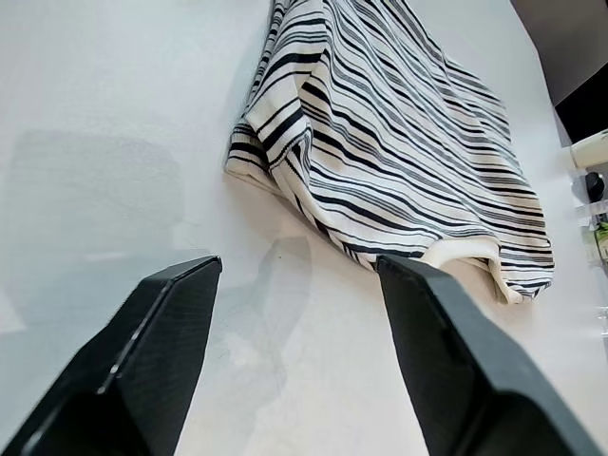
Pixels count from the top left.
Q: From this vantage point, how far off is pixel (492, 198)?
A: The camera is separated from pixel (492, 198) by 0.292 m.
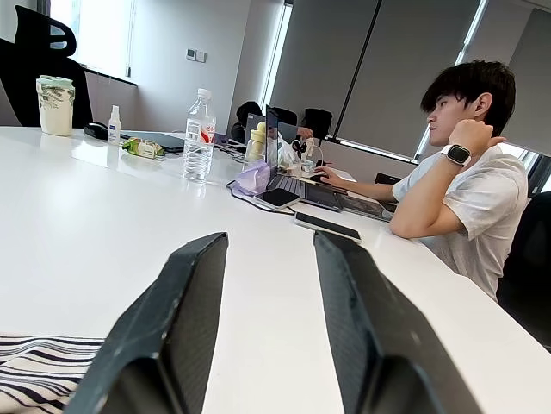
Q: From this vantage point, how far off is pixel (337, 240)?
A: The camera is separated from pixel (337, 240) by 0.085 m.
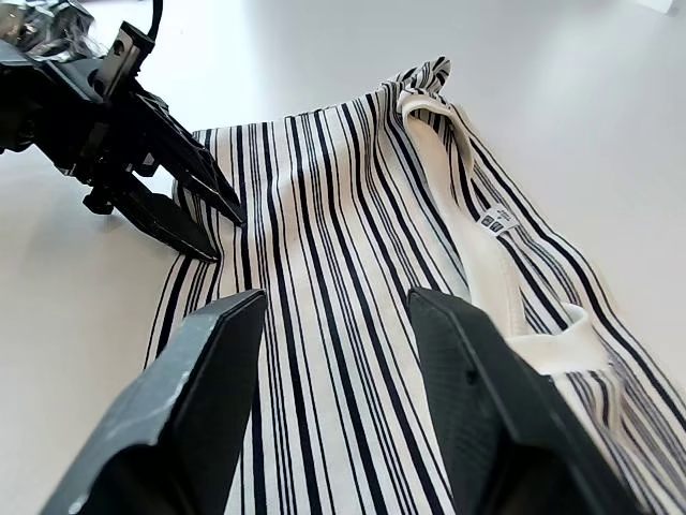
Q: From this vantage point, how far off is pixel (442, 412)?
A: The camera is separated from pixel (442, 412) by 0.078 m.
